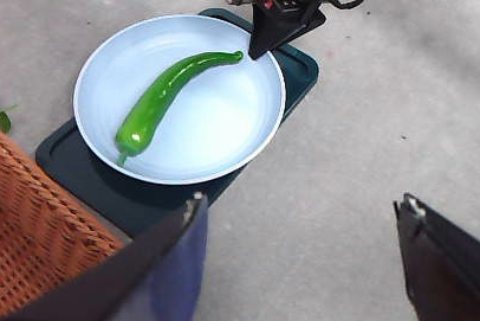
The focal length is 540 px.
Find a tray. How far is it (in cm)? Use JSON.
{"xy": [77, 158], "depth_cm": 49.8}
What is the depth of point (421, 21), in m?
0.66
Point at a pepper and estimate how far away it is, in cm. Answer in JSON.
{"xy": [167, 98], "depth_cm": 53.2}
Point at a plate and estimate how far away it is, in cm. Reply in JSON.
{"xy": [214, 141], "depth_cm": 52.4}
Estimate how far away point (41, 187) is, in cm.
41.8
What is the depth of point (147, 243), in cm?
10.3
